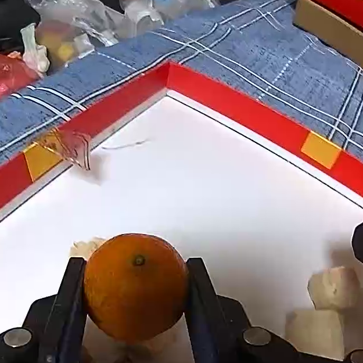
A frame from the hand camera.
What's the dimpled round orange at 135,292's width, in millimetres? No need to be exact.
30 mm
Okay, the blue plaid tablecloth at 242,51 versus the dimpled round orange at 135,292: which one's closer to the camera?
The dimpled round orange
